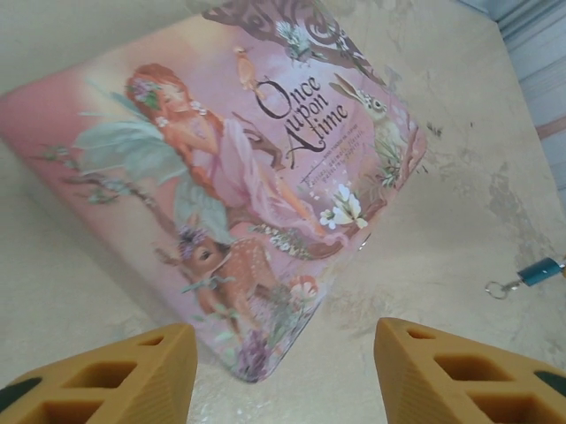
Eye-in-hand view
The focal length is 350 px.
(1) How far from the camera would you say the padlock seen at [539, 271] is? A rough figure will do.
Solution: 25 centimetres
(2) How far from the camera would you say point [340, 41] is? A rough figure will do.
Solution: 27 centimetres
(3) How far from the camera would you say point [79, 50] is? A rough figure will do.
Solution: 26 centimetres
